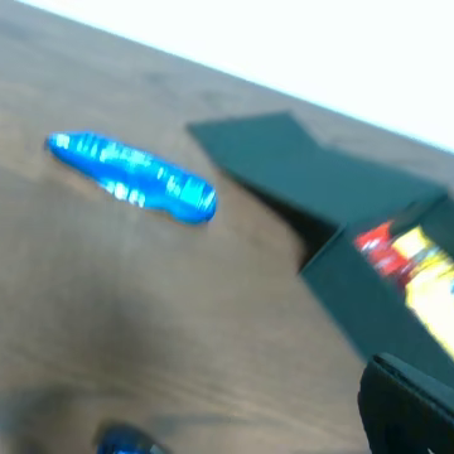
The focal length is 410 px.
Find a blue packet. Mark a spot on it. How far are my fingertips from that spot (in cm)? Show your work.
Where the fingertips would meet: pixel (164, 373), depth ≈ 9.5 cm
Blue packet: pixel (146, 182), depth ≈ 40.5 cm
Ahead = object depth - fingertip depth = 40.5 - 9.5 = 31.0 cm
Right of the fingertips ≈ -2.0 cm
Down from the fingertips ≈ -7.9 cm
Distance = √(ahead² + right² + down²) = √(31.0² + (-2.0)² + (-7.9)²) = 32.1 cm
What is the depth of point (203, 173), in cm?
47.7
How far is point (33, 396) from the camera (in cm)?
28.3
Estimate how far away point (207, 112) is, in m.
0.555
